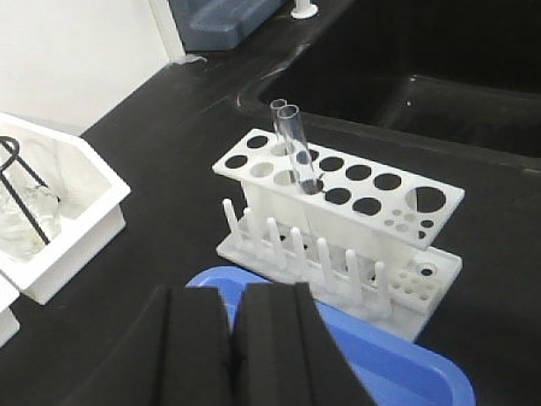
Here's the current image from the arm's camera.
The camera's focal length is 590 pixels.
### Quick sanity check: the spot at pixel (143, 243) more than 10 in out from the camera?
Yes

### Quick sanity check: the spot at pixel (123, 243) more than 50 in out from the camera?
No

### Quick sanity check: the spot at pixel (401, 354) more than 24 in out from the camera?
No

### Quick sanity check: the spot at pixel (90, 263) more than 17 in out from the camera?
Yes

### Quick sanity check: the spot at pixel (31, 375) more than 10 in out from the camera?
Yes

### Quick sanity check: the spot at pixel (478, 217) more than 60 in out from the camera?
No

